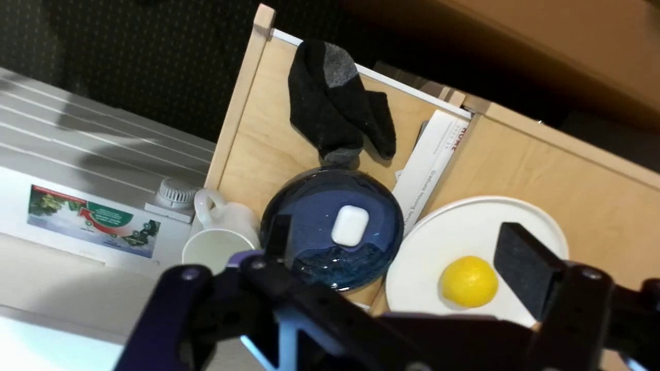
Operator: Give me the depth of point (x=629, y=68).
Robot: ~18.3in.
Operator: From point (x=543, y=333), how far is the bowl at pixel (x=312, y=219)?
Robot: ~18.9in.
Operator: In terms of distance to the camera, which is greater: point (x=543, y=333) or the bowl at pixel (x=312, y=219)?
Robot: The bowl at pixel (x=312, y=219).
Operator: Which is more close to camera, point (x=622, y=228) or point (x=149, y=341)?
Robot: Point (x=149, y=341).
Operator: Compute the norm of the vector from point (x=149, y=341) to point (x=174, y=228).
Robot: ~23.9in.
